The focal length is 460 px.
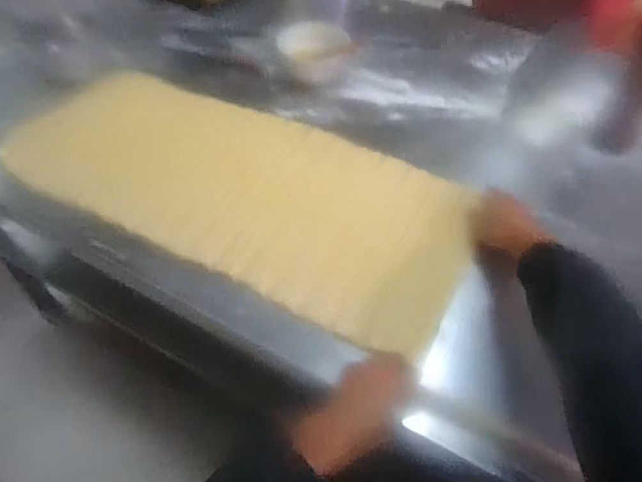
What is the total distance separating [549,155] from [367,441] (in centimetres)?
68.6

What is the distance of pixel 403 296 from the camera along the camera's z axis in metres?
0.67

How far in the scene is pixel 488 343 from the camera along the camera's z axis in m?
0.62

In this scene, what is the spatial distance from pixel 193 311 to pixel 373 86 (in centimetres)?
62.5

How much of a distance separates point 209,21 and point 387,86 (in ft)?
1.70

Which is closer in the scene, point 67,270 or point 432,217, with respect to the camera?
point 432,217

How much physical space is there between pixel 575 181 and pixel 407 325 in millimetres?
463

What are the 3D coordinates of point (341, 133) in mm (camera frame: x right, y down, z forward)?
(41, -213, 916)

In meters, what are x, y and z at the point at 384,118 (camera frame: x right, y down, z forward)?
(0.129, -0.248, 0.941)

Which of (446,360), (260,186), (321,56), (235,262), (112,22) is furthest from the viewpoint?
(112,22)

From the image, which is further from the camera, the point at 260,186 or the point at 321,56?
the point at 321,56

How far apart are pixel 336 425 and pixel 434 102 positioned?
0.74 m

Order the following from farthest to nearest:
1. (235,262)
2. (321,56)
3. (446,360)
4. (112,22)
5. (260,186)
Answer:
1. (112,22)
2. (321,56)
3. (260,186)
4. (235,262)
5. (446,360)

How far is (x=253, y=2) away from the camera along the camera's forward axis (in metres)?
1.22

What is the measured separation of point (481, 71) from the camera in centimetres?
106.0

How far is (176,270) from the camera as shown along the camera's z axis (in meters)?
0.68

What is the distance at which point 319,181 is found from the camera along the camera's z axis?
2.591 ft

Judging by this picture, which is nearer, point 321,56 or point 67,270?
point 321,56

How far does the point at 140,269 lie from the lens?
691mm

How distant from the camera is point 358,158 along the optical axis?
0.83 m

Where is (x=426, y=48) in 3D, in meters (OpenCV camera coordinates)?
(0.255, -0.466, 1.123)

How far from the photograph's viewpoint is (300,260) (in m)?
0.70

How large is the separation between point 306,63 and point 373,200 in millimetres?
401
